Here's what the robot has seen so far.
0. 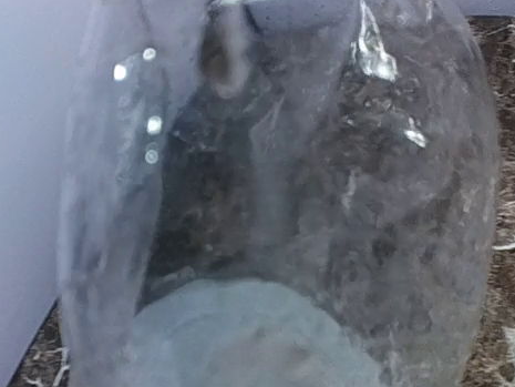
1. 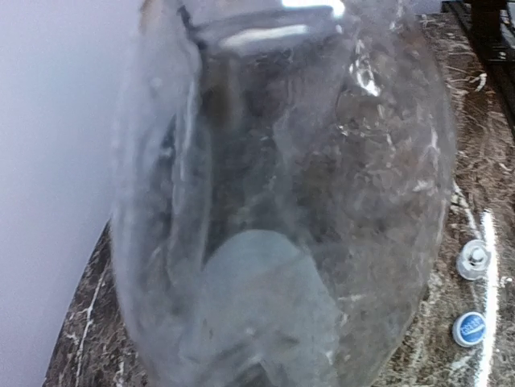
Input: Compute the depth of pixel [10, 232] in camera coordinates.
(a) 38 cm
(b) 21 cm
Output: a
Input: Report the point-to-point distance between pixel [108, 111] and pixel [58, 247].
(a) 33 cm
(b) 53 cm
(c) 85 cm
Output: a
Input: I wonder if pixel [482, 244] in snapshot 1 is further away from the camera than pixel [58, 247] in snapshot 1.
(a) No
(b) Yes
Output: a
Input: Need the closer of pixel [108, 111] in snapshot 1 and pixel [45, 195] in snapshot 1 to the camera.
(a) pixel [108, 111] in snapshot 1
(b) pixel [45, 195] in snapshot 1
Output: b
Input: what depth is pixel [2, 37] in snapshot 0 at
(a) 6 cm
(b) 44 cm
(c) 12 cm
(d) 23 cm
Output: b
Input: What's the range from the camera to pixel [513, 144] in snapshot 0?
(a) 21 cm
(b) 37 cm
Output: b
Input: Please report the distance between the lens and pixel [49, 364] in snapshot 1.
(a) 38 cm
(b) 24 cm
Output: a
